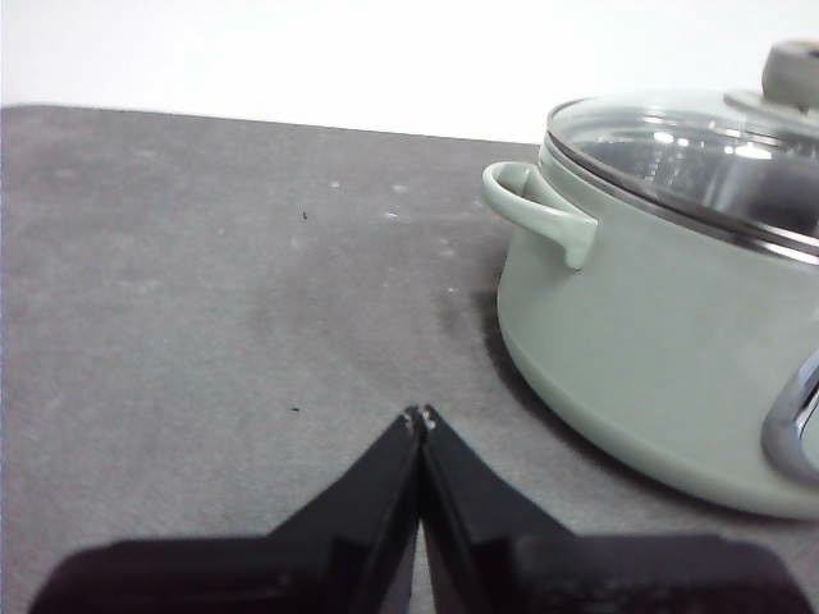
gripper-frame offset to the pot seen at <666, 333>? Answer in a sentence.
It's 102 mm to the right, 22 mm down and 107 mm forward.
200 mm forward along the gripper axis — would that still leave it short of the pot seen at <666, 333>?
no
